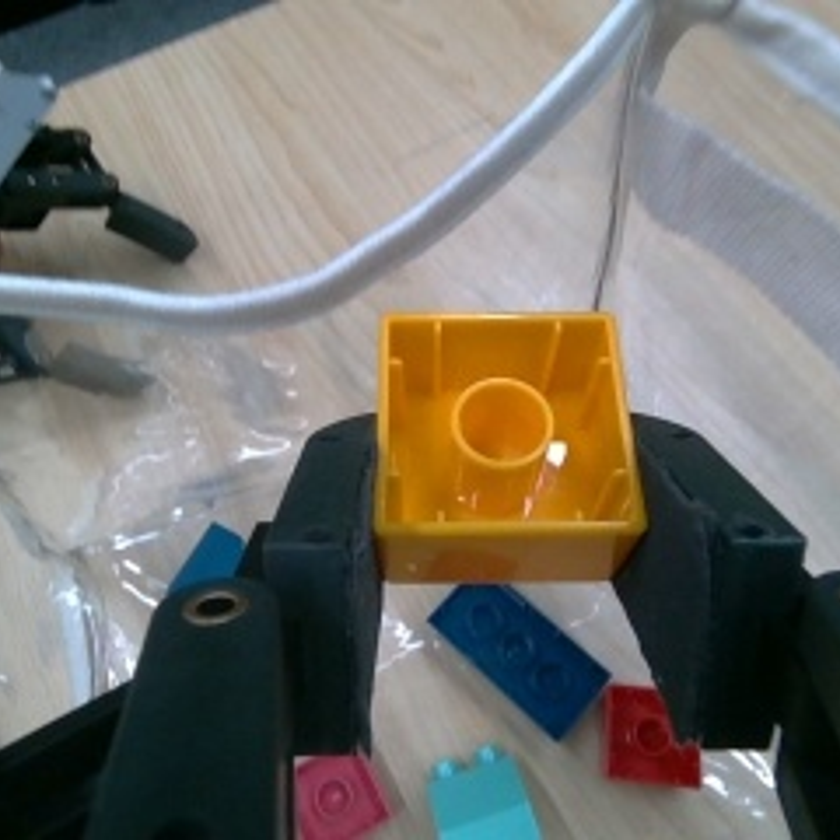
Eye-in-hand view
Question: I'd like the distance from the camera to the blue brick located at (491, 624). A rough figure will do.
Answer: 28 centimeters.

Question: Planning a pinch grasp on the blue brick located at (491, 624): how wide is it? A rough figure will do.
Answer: 3 centimeters.

